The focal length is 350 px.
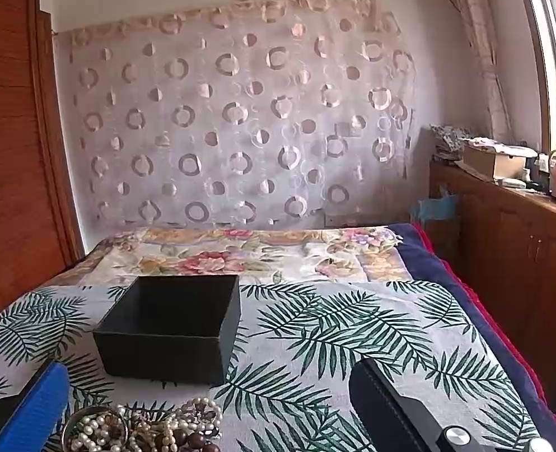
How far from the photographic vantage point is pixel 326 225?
2.292 metres

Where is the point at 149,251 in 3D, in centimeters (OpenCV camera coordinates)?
(-53.2, 10.1, 136.7)

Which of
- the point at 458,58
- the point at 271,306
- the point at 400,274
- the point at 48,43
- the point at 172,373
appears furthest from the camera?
the point at 458,58

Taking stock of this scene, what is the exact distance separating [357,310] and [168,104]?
2.011 m

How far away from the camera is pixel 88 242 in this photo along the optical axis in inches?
89.78

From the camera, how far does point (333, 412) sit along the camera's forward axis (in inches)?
10.25

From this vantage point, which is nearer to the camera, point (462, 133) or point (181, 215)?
point (462, 133)

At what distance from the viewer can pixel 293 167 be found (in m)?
2.188

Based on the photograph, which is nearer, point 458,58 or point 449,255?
point 449,255

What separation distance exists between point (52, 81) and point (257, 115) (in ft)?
4.636

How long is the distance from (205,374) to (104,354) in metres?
0.103

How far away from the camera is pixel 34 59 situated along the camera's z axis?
3.447 feet

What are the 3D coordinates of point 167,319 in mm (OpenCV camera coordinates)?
(-134, 114, 396)

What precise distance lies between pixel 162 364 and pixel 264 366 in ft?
0.329

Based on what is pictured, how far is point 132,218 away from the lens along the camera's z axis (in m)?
2.251

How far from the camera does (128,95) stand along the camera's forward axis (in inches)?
79.20

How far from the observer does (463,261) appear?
5.705 feet
